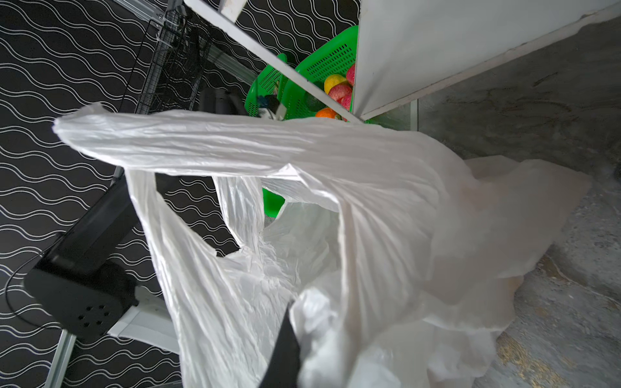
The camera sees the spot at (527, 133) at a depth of 264 mm.
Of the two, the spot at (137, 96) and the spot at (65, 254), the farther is the spot at (137, 96).
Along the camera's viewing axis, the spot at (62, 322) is 295 mm out.
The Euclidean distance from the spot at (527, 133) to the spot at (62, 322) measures 644 mm.
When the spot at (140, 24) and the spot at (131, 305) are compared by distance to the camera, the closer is the spot at (131, 305).
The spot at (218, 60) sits 760 mm from the camera.
